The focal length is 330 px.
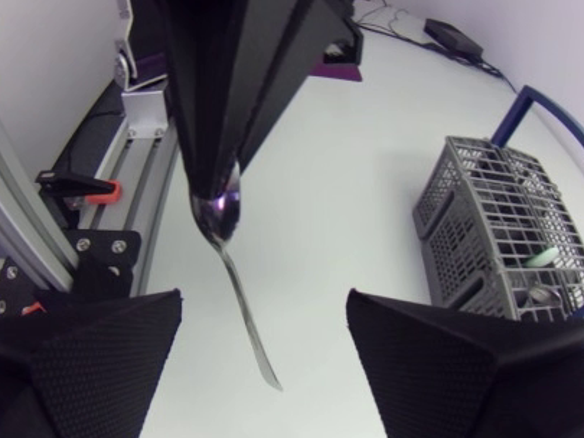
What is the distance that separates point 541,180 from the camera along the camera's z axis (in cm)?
29.3

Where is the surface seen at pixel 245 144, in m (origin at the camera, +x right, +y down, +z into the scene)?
(-0.014, -0.023, 0.099)

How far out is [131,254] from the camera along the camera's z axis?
0.894 feet

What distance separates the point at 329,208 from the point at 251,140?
300mm

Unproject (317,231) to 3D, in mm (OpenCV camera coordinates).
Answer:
(29, 14, 370)

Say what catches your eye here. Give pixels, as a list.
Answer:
- metal spoon (240, 283)

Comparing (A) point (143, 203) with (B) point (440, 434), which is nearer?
(B) point (440, 434)

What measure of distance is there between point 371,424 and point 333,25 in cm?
28.9

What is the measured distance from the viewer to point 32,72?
3.398 ft

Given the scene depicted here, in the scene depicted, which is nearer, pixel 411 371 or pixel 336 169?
pixel 411 371

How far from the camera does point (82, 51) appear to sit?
140.4 cm

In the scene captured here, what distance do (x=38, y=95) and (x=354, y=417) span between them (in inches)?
67.57

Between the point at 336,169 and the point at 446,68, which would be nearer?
the point at 336,169

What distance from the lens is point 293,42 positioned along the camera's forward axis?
93mm

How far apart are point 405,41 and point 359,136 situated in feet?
2.076

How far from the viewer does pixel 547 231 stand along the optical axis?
9.39 inches

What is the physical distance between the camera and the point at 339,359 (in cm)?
27.8

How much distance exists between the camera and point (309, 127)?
1.632 feet
